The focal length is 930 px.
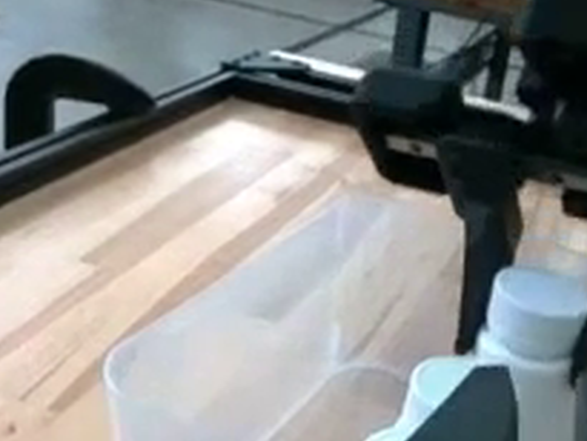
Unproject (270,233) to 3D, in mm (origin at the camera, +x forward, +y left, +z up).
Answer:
(572, 12, -8)

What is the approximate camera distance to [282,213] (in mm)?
602

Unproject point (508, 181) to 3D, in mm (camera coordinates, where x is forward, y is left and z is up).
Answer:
(343, -81, 15)

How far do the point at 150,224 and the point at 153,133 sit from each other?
6.26 inches

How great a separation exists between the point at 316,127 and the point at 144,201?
0.216 m

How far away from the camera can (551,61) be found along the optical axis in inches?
12.59

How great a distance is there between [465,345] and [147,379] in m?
0.109

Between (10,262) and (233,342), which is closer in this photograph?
(233,342)

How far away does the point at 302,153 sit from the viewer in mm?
711

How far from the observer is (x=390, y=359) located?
1.468 ft

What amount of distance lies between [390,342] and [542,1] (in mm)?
210

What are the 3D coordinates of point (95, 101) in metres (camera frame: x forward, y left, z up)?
(0.690, 0.134, 0.082)

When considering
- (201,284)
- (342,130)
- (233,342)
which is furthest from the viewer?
(342,130)

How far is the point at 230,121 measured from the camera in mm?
756

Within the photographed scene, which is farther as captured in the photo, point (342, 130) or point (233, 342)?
point (342, 130)

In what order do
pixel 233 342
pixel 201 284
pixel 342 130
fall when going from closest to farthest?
pixel 233 342 < pixel 201 284 < pixel 342 130

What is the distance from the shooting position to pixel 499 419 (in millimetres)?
87

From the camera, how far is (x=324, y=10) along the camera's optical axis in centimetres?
464.8

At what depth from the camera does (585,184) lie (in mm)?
351

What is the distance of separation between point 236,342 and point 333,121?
449 mm

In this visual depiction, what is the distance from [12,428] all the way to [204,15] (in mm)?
4291

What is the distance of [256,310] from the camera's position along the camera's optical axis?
378 mm
